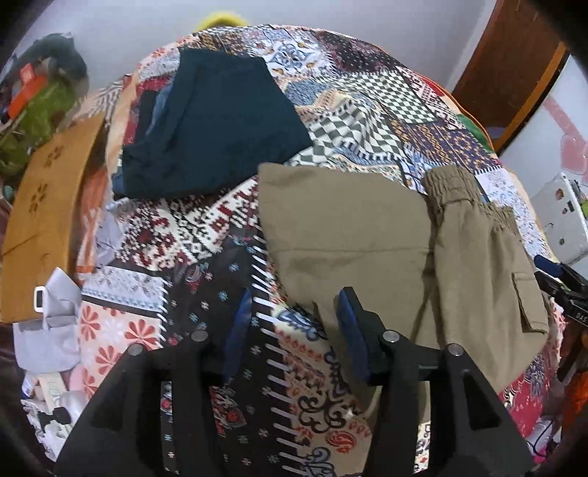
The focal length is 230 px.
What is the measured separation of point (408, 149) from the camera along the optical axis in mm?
280

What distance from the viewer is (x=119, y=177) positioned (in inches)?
8.77

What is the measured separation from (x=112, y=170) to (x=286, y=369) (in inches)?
15.07

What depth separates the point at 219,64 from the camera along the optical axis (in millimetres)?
310

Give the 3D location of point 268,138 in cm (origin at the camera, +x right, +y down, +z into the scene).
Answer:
(-3.4, -12.6, 26.9)

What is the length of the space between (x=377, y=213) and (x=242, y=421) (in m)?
0.17

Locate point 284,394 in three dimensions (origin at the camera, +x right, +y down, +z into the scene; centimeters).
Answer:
(-0.6, 9.0, 10.5)

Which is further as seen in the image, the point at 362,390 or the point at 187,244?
the point at 187,244

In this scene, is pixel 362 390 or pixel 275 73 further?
pixel 275 73

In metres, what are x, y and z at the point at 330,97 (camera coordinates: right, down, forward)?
(0.055, -0.215, 0.299)

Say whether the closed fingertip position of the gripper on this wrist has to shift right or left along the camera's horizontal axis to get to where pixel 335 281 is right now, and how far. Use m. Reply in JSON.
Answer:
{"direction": "right", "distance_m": 0.024}

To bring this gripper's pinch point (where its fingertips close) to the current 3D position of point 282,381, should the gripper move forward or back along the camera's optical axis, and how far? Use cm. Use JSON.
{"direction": "back", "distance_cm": 2.0}

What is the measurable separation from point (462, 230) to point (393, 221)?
5.8cm

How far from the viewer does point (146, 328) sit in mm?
184

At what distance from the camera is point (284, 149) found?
260 millimetres

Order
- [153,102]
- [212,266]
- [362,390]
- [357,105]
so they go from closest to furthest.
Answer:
[362,390]
[212,266]
[357,105]
[153,102]

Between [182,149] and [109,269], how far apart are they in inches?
6.77

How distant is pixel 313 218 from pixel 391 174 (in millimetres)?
135

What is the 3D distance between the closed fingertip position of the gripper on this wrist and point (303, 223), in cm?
4.6

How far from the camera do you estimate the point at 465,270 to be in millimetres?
122

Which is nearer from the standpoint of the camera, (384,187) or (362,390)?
(362,390)

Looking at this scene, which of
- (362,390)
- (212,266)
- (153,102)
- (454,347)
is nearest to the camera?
(454,347)

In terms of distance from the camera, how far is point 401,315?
0.396ft

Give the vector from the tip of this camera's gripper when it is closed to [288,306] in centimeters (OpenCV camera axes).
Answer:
(-0.4, 0.9, 0.4)

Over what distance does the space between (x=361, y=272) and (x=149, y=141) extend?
28.9 cm

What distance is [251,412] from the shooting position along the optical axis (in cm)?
10.2

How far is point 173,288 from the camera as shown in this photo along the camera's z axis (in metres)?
0.20
